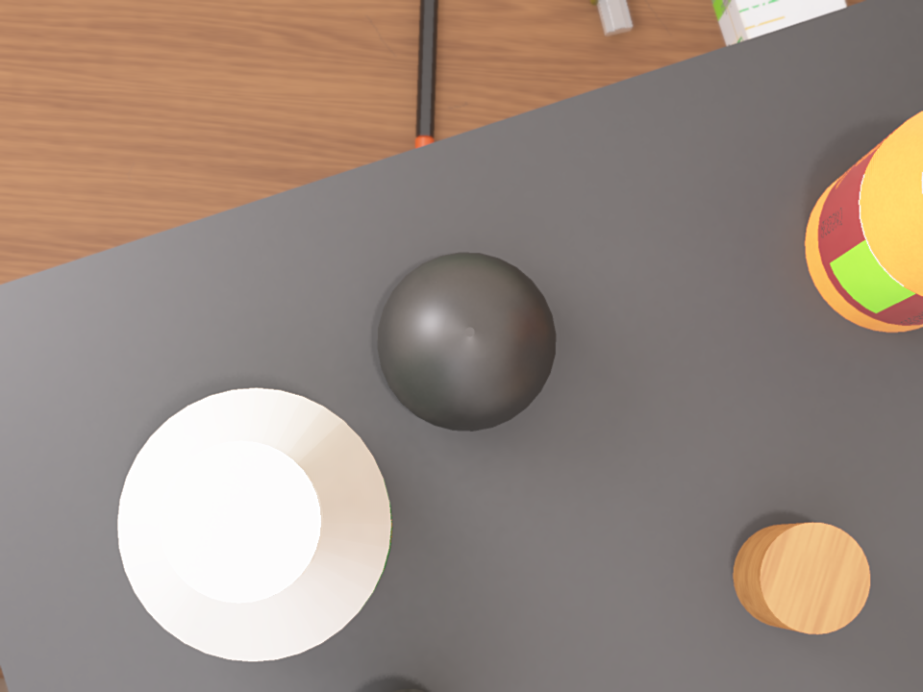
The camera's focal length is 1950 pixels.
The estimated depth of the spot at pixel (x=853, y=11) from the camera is 500 millimeters.
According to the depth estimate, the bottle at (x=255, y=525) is 362 millimeters from the camera.
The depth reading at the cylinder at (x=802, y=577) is 448 millimeters.
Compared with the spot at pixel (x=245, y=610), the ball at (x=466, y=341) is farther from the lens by 66 millimeters.
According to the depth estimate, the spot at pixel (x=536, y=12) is 860 millimeters from the camera.
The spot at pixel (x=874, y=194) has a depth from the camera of 424 millimeters.
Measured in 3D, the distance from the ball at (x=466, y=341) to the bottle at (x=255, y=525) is 98 millimeters.
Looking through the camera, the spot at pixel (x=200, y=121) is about 850 millimeters away.
